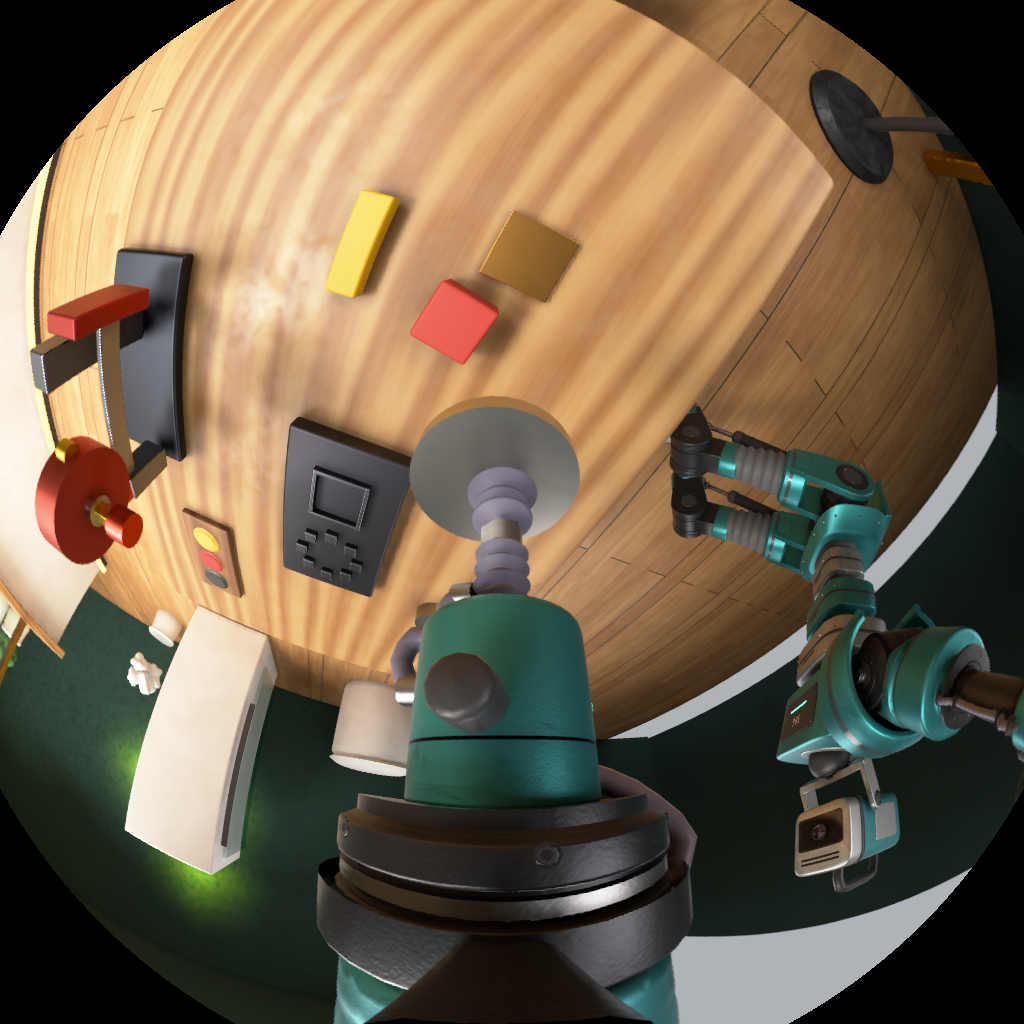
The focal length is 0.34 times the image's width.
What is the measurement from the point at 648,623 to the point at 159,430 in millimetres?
2296

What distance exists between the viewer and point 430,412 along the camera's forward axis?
31.7cm

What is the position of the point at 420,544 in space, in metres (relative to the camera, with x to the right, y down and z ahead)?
(-0.115, 0.041, 0.429)

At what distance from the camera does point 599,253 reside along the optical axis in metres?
0.225

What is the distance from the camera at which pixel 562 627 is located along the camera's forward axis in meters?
0.070

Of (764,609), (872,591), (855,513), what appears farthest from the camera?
(764,609)

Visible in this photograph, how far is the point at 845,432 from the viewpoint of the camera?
44.11 inches

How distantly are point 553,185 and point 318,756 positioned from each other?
161.01 inches

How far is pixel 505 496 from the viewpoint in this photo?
10.9cm

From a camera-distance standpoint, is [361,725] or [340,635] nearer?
[340,635]

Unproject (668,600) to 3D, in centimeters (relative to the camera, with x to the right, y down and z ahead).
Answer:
(90.3, 51.1, 184.3)

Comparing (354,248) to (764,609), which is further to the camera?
(764,609)

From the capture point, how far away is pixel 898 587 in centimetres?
203.4

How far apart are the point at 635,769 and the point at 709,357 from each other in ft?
18.349

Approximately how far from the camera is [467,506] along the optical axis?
128 mm

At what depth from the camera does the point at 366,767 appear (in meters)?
2.030

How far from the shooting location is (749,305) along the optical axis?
0.795 ft

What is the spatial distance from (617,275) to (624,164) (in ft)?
0.341

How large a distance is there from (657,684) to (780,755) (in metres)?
2.859

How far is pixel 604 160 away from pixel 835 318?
1.421 metres

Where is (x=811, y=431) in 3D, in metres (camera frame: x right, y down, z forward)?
(1.331, -0.358, 1.130)

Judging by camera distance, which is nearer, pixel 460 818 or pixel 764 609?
pixel 460 818

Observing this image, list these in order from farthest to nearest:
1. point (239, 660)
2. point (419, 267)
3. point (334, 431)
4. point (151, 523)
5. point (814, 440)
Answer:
point (239, 660) > point (814, 440) > point (151, 523) > point (334, 431) > point (419, 267)
